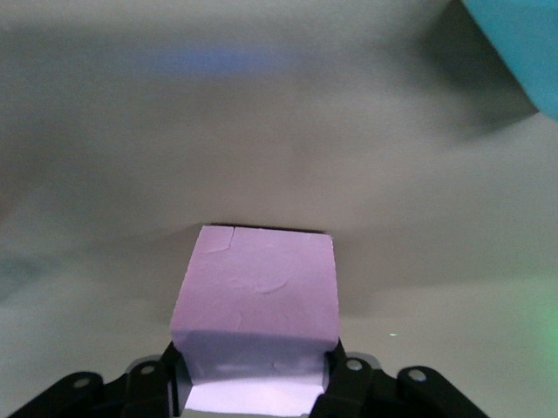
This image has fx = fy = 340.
[request] how far is the pink block located at [258, 292] away from the gripper tips
I need it in centimetres. A rough figure will do. Write numbers in words.
[reply] five centimetres
